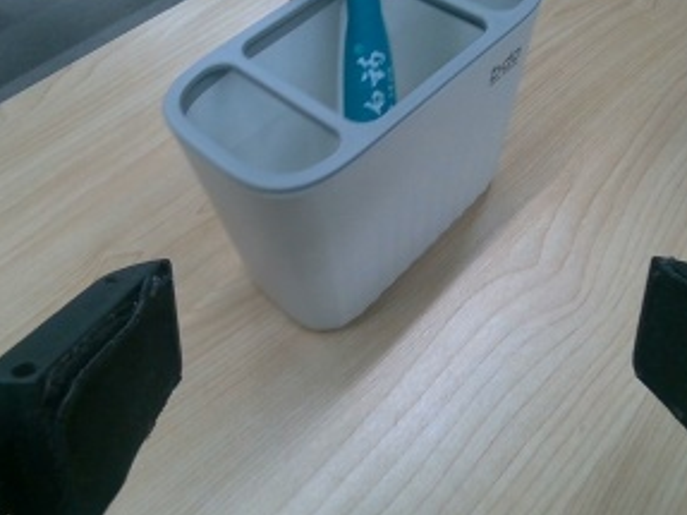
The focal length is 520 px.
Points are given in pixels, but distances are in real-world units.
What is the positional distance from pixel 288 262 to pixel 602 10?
33.0 centimetres

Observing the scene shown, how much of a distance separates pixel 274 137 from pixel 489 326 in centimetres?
13.3

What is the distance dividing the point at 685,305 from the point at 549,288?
7.03 inches

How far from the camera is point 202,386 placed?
241 millimetres

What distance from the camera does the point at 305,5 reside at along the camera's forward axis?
208 millimetres

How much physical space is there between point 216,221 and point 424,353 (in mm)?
138

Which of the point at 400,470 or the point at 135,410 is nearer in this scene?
the point at 135,410

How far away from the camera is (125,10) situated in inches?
60.33

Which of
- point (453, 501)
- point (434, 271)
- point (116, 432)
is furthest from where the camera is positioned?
point (434, 271)

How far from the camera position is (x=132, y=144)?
33.4 centimetres

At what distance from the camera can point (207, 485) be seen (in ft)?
0.712

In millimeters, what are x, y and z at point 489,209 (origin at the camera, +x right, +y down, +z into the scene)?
(80, -26, 284)

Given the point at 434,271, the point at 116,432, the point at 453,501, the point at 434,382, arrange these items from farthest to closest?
the point at 434,271 > the point at 434,382 > the point at 453,501 > the point at 116,432

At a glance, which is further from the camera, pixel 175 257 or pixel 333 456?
pixel 175 257

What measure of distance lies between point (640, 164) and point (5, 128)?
1.337ft

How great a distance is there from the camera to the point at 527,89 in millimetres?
334

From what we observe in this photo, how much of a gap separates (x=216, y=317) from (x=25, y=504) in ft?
0.658

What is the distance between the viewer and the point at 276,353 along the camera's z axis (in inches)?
9.71

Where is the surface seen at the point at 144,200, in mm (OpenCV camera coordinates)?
(-118, -34, 308)

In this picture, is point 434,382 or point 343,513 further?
point 434,382

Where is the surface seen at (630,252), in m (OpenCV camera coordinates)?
(0.146, -0.002, 0.261)

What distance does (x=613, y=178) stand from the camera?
0.288 metres

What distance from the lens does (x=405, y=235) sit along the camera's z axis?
23.4 centimetres
